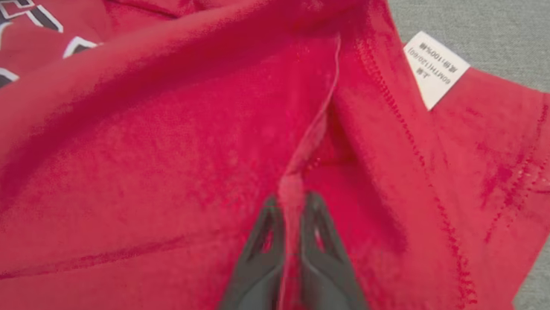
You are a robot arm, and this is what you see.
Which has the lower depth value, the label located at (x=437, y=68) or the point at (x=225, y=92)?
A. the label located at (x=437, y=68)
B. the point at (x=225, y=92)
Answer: B. the point at (x=225, y=92)
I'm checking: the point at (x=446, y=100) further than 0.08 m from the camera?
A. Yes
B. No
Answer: A. Yes
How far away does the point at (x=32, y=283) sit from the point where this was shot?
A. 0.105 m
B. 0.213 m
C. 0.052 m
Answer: A. 0.105 m
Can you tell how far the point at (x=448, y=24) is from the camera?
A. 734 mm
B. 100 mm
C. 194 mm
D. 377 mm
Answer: C. 194 mm
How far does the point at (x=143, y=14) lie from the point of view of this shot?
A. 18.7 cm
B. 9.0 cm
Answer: A. 18.7 cm
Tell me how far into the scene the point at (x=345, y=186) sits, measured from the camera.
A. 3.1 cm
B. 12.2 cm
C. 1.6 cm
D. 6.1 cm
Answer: B. 12.2 cm
